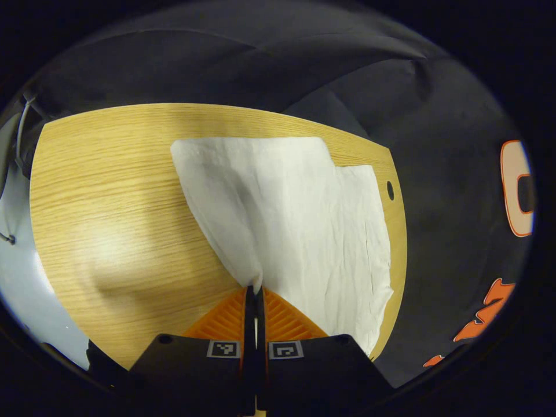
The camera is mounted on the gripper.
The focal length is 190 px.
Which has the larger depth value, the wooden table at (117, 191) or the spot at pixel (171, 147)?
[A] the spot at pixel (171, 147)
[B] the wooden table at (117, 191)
A
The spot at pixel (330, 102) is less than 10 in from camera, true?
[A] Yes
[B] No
B
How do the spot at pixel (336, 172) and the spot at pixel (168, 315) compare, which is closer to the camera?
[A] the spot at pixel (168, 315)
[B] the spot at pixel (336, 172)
A
